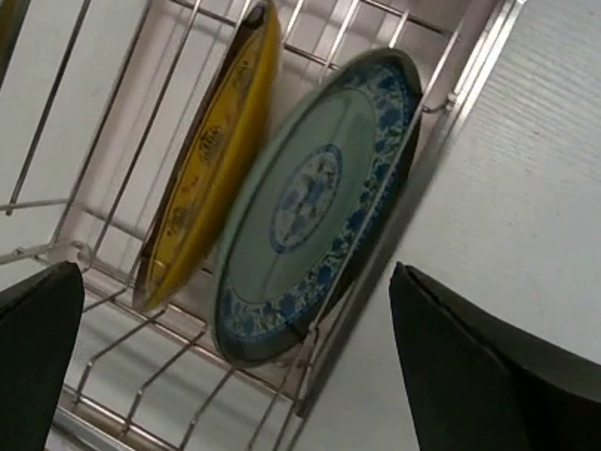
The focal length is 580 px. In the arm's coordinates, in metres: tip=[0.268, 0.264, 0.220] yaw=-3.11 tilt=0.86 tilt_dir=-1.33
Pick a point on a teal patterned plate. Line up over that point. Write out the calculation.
Teal patterned plate: at (307, 196)
Going straight down, the gripper lands at: (307, 235)
Gap right in the picture ≈ 0.002 m
Gap up in the picture ≈ 0.018 m
Picture right, in the arm's axes = (cos(yaw), sin(yaw)) = (cos(-3.11), sin(-3.11)) = (-1.000, -0.032)
Picture up, in the arm's axes = (-sin(yaw), cos(yaw)) = (0.032, -1.000)
Move = gap right × picture right + gap up × picture up = 0.002 × (-1.000, -0.032) + 0.018 × (0.032, -1.000) = (-0.001, -0.018) m
New position = tip + move = (0.268, 0.264) + (-0.001, -0.018) = (0.267, 0.246) m
Distance to move = √((-0.001)² + (-0.018)²) = 0.018 m
Lined up before the move (within 0.02 m)? 0.018 < 0.02, so yes
